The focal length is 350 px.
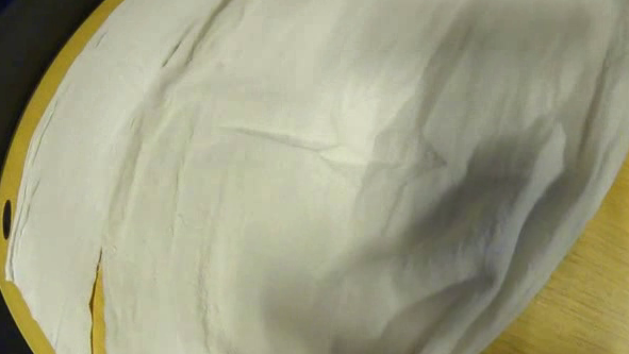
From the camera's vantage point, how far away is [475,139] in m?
0.125

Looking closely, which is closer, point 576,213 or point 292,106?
point 576,213

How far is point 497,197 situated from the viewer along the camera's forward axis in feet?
0.382

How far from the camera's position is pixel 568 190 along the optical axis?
10.5 centimetres

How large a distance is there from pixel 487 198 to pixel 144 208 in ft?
0.594

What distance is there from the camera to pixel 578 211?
102 mm

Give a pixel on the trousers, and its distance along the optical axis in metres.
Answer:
(331,181), 0.146 metres

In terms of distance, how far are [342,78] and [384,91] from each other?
2.2 centimetres

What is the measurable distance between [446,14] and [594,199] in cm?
12.0

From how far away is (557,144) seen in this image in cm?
11.0

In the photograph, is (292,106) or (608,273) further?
(292,106)

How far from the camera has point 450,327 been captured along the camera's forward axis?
4.36 inches

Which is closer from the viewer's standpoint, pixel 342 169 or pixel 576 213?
pixel 576 213

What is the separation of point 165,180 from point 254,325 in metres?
0.103

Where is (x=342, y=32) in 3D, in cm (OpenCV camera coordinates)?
(0.8, -8.4, 16.0)

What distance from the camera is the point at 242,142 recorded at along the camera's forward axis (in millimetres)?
168

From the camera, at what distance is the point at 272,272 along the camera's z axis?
15.0 cm

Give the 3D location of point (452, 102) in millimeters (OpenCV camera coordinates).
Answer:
(55, -38, 132)
